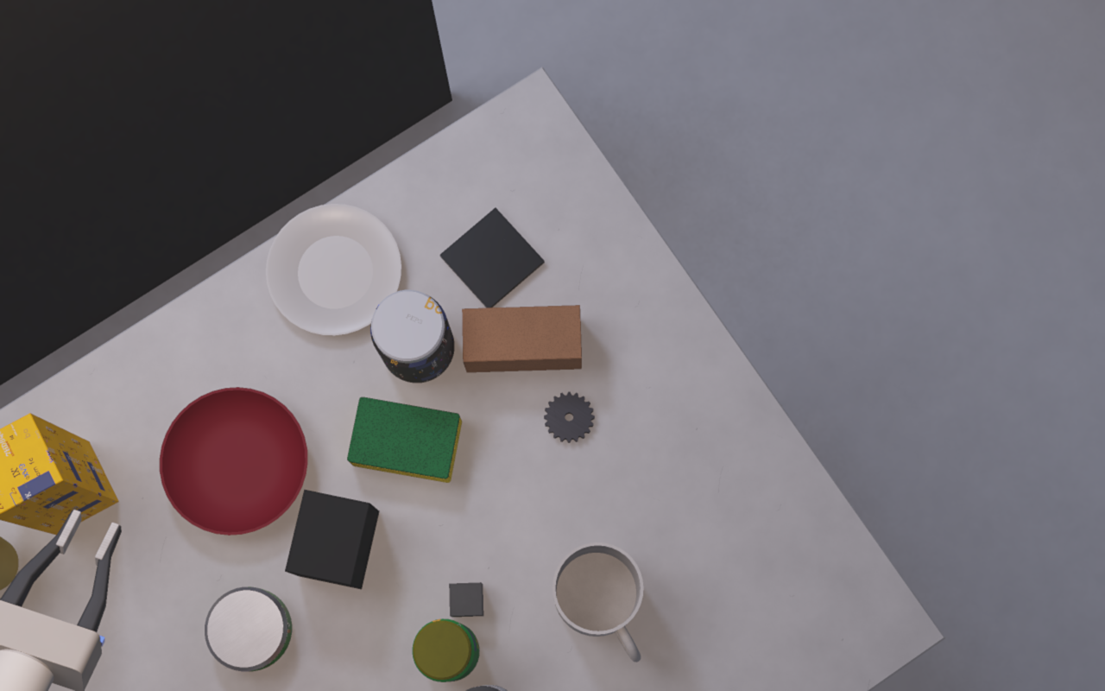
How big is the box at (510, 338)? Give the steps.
True size: about 12.2 cm
Edges: (463, 340), (580, 337)
Apparent size = sqrt((580 - 463)^2 + (340 - 337)^2) = 117 px
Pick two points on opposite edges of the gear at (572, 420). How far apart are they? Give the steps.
True size: about 4.7 cm
Edges: (553, 401), (584, 433)
Apparent size = sqrt((584 - 553)^2 + (433 - 401)^2) = 45 px
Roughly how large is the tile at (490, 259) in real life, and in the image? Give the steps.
True size: about 8.0 cm
Edges: (465, 283), (519, 233)
Apparent size = sqrt((519 - 465)^2 + (283 - 233)^2) = 74 px
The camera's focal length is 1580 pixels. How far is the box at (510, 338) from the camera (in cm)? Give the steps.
Depth = focal length * true size / apparent size = 1580 * 12.2 / 117 = 164.8 cm
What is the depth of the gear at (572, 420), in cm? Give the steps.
Depth = focal length * true size / apparent size = 1580 * 4.7 / 45 = 165.0 cm
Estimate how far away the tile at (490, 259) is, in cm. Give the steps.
Depth = focal length * true size / apparent size = 1580 * 8.0 / 74 = 170.8 cm
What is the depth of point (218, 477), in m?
1.667
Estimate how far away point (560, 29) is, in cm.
263.3
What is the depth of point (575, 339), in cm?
163.5
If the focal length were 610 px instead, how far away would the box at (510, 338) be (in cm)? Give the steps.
Depth = focal length * true size / apparent size = 610 * 12.2 / 117 = 63.6 cm
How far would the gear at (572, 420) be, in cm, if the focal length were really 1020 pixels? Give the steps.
Depth = focal length * true size / apparent size = 1020 * 4.7 / 45 = 106.5 cm
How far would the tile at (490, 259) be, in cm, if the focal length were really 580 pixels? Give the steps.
Depth = focal length * true size / apparent size = 580 * 8.0 / 74 = 62.7 cm
